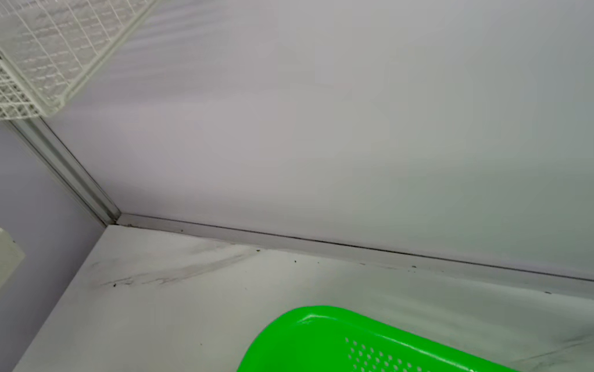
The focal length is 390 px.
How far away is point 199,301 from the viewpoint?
48.3 centimetres

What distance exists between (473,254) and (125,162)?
1.514ft

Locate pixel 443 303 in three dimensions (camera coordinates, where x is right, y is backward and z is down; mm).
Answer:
(144, -402, 112)

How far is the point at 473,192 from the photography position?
365 millimetres

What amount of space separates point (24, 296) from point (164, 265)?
0.756ft

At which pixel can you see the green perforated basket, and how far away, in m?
[304, 320], 0.324 m

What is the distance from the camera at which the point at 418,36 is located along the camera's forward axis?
0.956ft

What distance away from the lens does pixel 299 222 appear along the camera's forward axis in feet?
1.624

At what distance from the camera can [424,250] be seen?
43.9cm

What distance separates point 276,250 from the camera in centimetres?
50.7

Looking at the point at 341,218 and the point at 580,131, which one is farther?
the point at 341,218

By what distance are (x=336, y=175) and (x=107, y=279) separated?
0.383m

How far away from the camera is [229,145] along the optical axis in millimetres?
446

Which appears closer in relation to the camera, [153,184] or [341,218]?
[341,218]

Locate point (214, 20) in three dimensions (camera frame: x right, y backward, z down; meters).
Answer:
(-0.071, -0.340, -0.127)

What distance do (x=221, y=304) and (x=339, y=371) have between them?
0.184 m

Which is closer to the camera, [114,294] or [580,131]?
[580,131]

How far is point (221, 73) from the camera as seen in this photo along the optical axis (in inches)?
14.84
